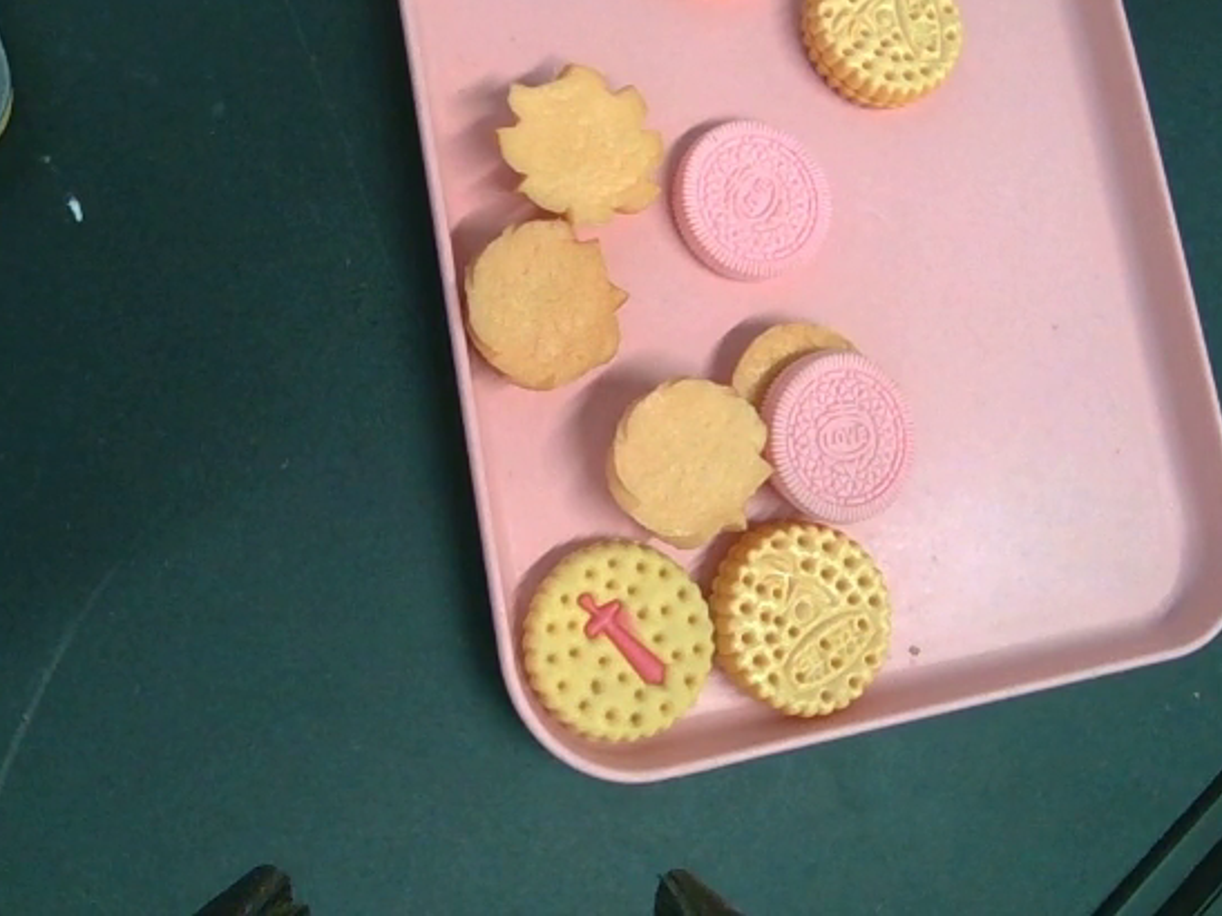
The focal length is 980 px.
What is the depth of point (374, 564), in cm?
23.7
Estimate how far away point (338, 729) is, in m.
0.230
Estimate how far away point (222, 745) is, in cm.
22.5
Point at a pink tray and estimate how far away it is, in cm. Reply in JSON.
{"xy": [997, 278], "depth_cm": 28.0}
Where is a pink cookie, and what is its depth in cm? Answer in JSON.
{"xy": [753, 188], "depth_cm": 26.1}
